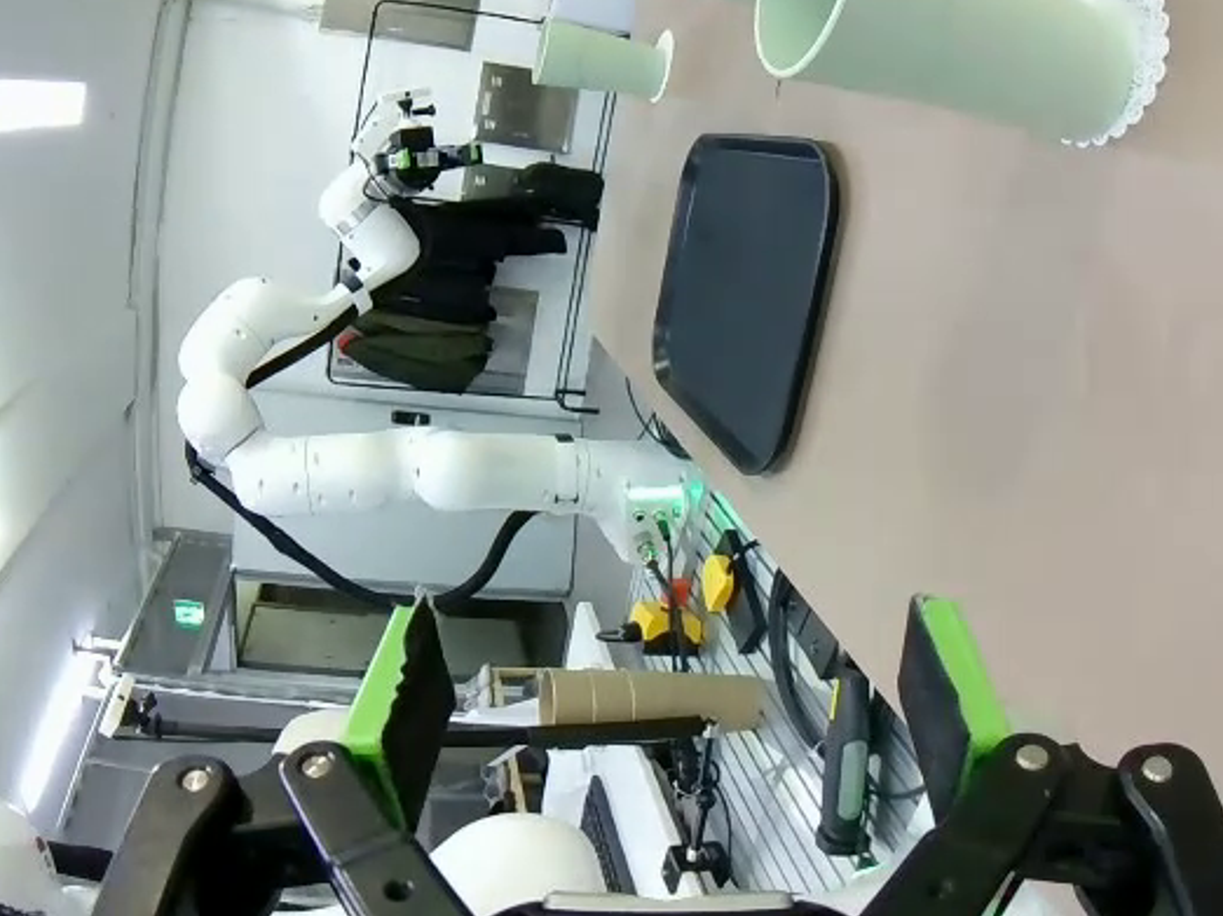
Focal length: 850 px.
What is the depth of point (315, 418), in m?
4.493
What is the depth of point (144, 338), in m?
3.889
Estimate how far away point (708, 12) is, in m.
0.891
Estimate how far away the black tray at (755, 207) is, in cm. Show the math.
True span: about 26.3 cm
Edges: (715, 440), (771, 138)
Span in pixels = sqrt((771 - 715)^2 + (440 - 138)^2) = 307 px
Distance from the camera = focal length * true span / span in pixels = 850 * 26.3 / 307 = 72.8 cm
